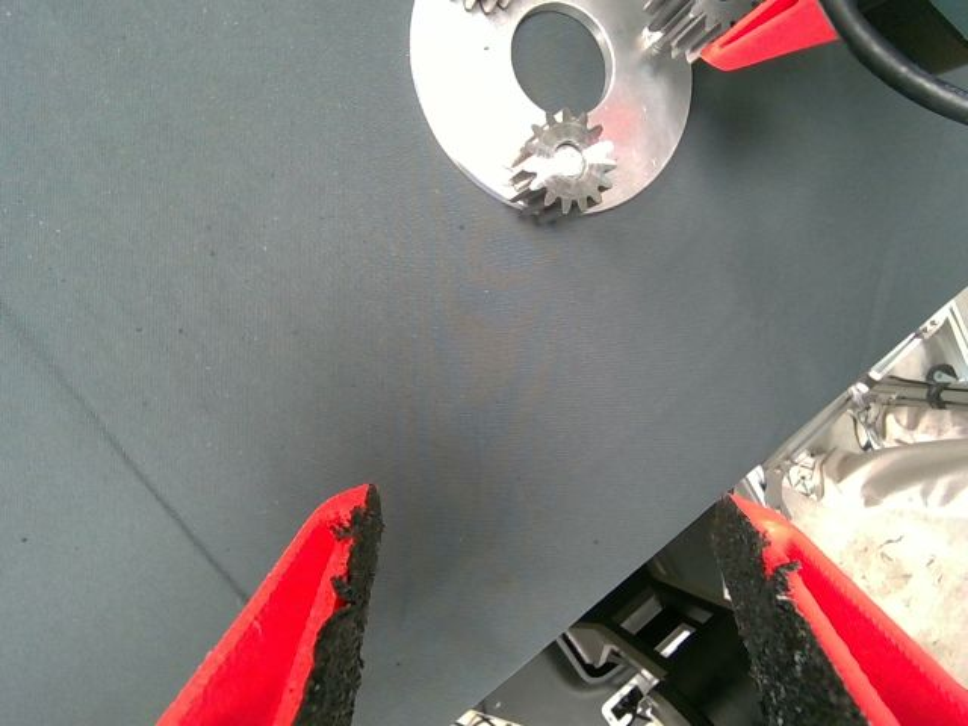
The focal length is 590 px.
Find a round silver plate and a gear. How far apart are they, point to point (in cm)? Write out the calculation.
Round silver plate: at (478, 112), depth ~ 25.3 cm
Gear: at (566, 159), depth ~ 24.6 cm
Difference across the image ~ 4.3 cm
Depth difference = 25.3 - 24.6 = 0.7 cm
Total distance = sqrt(difference across the image**2 + depth difference**2) = sqrt(4.3**2 + 0.7**2) = 4.4 cm
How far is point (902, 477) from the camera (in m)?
1.176
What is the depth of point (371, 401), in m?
0.252
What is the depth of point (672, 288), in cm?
29.8
